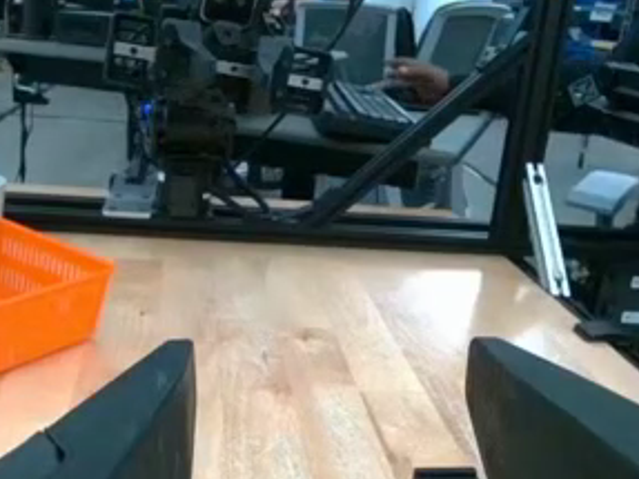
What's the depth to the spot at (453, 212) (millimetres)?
It's about 894mm away.

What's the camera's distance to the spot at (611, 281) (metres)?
0.833m, roughly.

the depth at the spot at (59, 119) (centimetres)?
Approximately 389.9cm.

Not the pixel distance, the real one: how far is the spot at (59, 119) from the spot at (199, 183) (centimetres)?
roughly 346.9cm

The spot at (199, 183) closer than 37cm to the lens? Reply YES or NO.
NO

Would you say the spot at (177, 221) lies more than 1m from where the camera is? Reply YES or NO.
NO

